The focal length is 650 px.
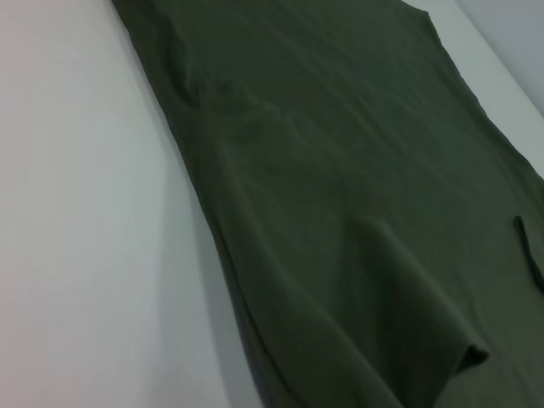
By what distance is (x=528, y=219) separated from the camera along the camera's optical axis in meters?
0.573

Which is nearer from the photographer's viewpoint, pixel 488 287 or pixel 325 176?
pixel 325 176

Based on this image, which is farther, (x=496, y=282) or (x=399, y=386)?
(x=496, y=282)

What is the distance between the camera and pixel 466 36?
1.019 metres

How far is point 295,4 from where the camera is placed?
544 millimetres

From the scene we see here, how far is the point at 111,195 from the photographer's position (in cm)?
24.6

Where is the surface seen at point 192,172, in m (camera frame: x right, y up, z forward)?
(-0.034, 0.014, 0.284)

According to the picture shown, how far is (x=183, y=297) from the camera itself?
235mm

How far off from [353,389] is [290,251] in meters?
0.073

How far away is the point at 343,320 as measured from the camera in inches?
11.12

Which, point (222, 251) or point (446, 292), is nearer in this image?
point (222, 251)

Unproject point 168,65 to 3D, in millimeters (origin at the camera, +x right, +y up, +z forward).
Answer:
(-52, 70, 330)

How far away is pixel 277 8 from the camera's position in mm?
509

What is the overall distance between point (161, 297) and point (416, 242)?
0.678 ft

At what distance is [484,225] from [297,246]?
0.797 feet

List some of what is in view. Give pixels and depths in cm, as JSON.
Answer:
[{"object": "table", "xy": [44, 210], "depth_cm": 21.9}]

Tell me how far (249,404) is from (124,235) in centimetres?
7.4

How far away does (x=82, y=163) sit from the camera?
0.246 meters
